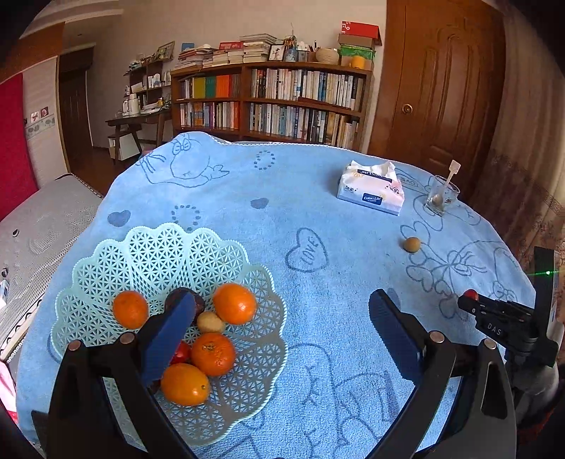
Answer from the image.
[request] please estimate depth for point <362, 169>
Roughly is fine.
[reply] 0.39 m
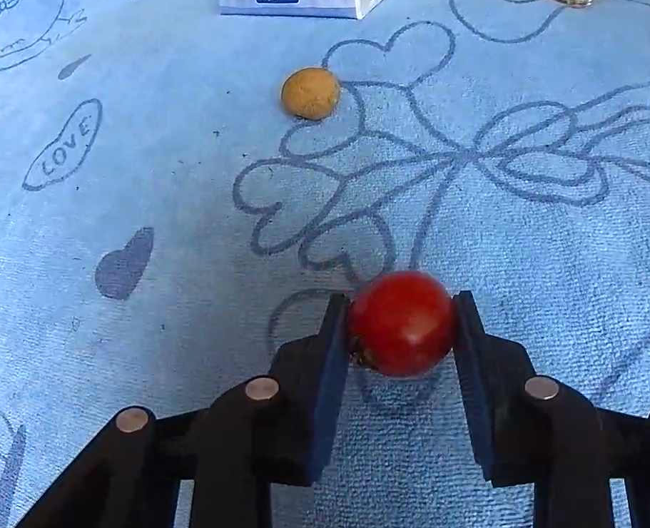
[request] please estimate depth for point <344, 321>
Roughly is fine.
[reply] 0.11 m
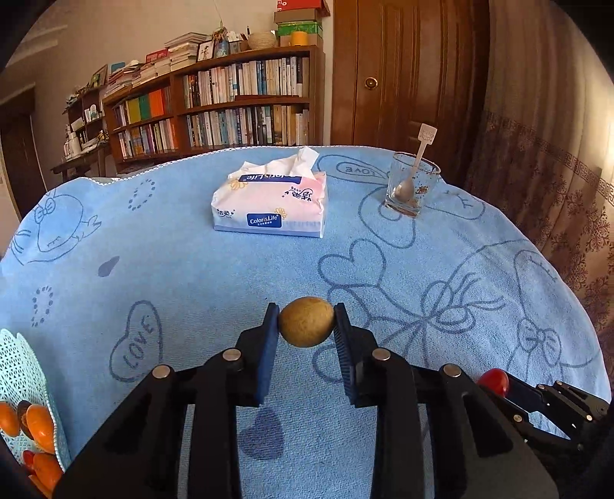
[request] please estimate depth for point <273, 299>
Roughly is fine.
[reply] 0.20 m
